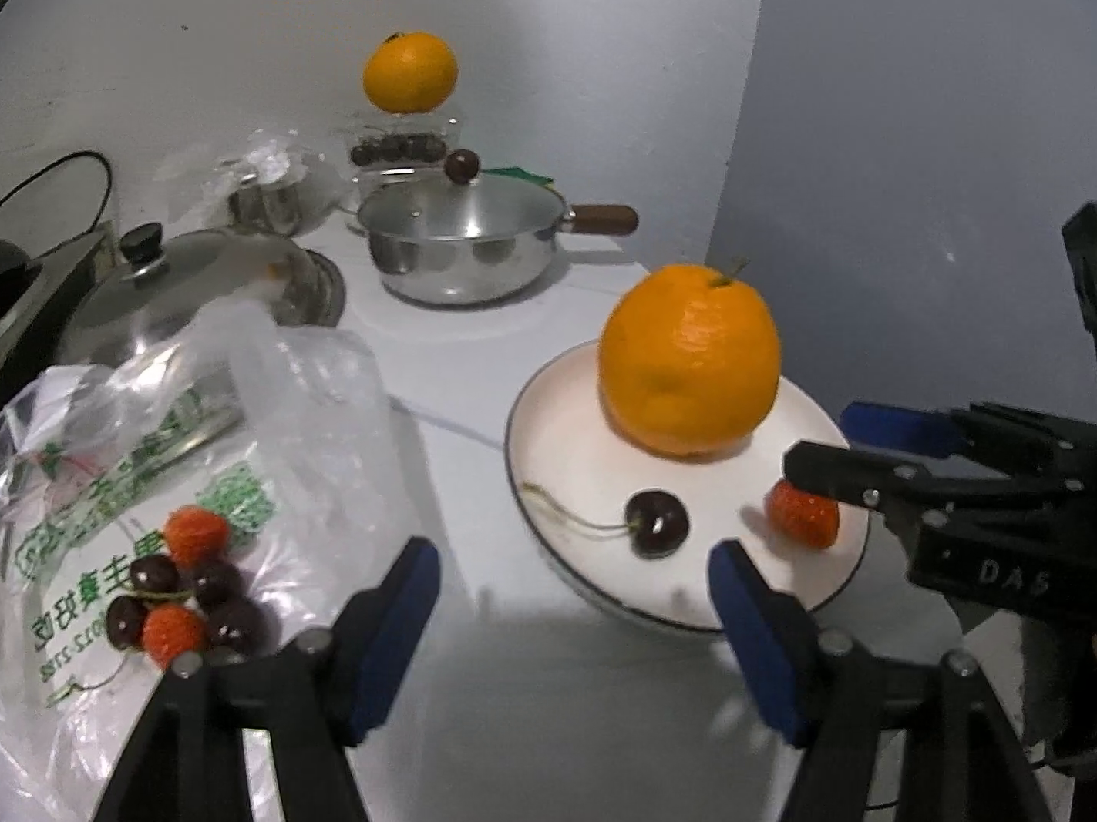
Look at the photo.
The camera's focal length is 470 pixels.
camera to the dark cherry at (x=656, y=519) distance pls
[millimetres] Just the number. 191
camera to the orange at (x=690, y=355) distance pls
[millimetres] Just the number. 195
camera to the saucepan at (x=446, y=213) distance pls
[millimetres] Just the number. 350
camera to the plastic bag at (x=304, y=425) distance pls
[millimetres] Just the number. 157
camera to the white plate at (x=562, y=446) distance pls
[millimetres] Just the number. 240
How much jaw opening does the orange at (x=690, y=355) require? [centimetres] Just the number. 8.7
